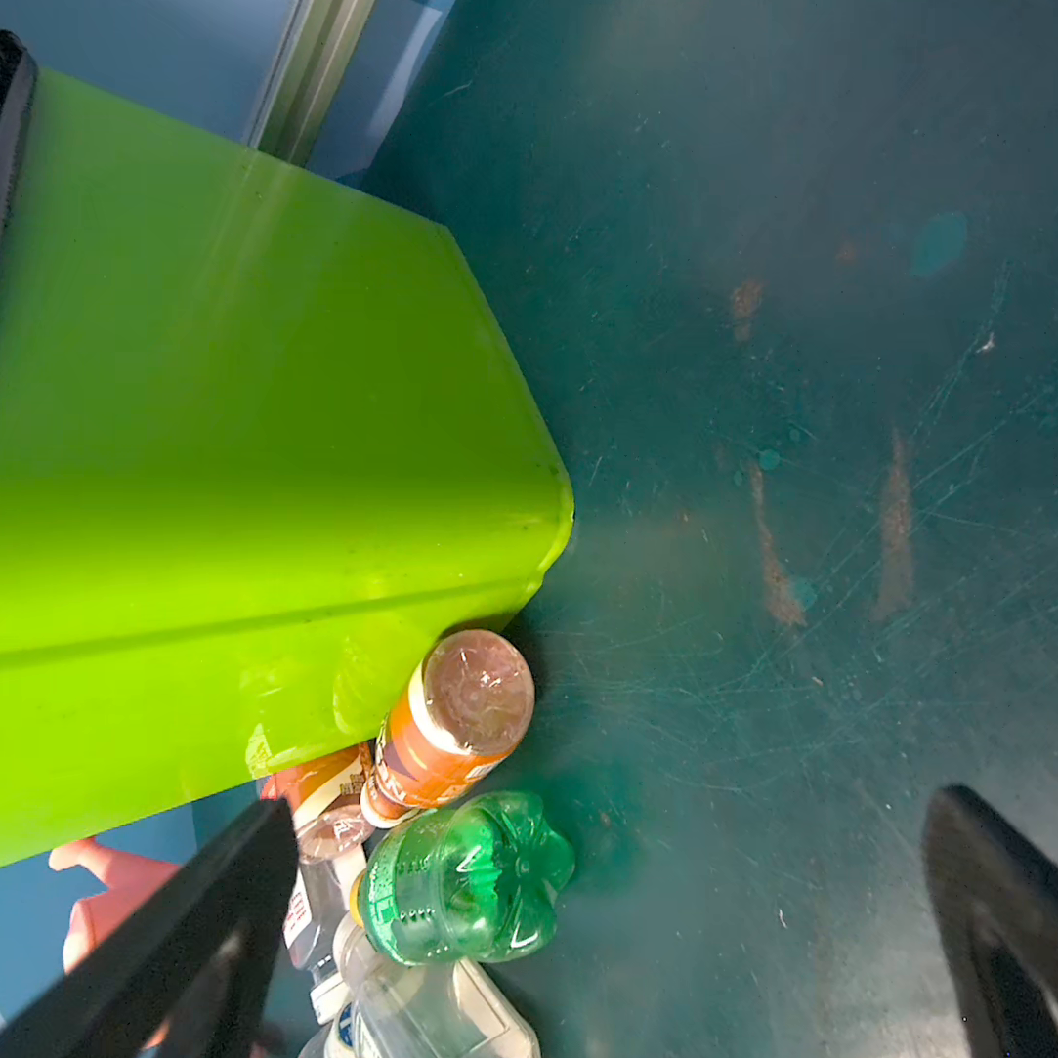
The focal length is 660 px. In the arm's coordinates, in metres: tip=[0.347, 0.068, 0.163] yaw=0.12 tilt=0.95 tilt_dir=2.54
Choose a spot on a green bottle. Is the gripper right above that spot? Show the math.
Green bottle: pixel (457, 893)
Going straight down, the gripper lands at: (943, 664)
Gap right in the picture: about -0.178 m
Gap up in the picture: about -0.105 m
Picture right, in the arm's axes = (cos(yaw), sin(yaw)) = (cos(0.12), sin(0.12)) = (0.993, 0.120)
Picture up, in the arm's axes = (-sin(yaw), cos(yaw)) = (-0.120, 0.993)
Move = gap right * picture right + gap up * picture up = -0.178 * (0.993, 0.120) + (-0.105) * (-0.120, 0.993) = (-0.164, -0.126) m
Target = tip + move = (0.347, 0.068) + (-0.164, -0.126) = (0.183, -0.058) m
Length of the move = sqrt((-0.164)^2 + (-0.126)^2) = 0.207 m
Lined up (within 0.02 m)? 0.207 >= 0.02, so no
